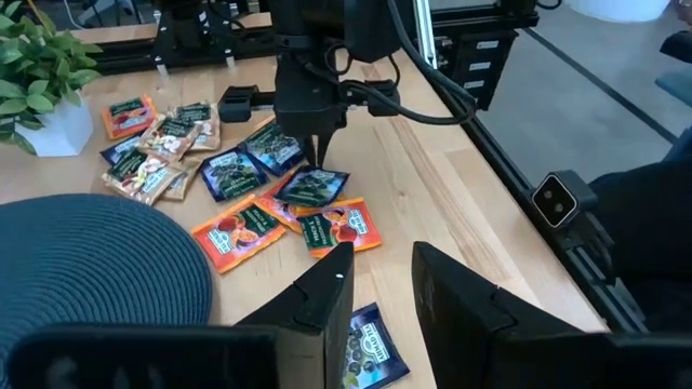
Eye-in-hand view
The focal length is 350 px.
[INFO] TCP lateral offset to the dark tea sachet located at (314,187): 2.0 inches to the left
[INFO] forward reach from the jaw tips to the dark tea sachet located at (314,187): 10.8 inches
